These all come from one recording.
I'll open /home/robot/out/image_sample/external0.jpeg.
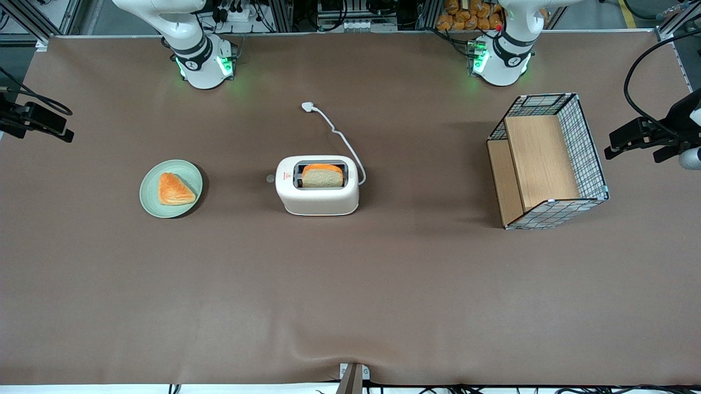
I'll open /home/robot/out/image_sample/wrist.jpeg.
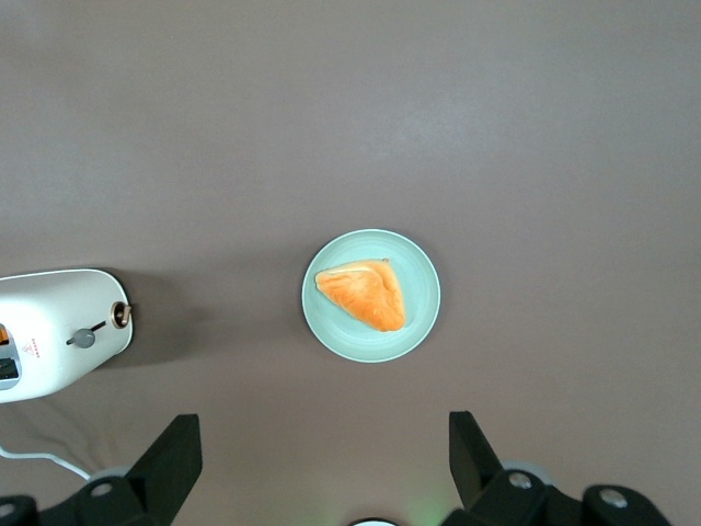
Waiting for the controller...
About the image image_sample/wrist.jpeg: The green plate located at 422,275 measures 0.204 metres across.
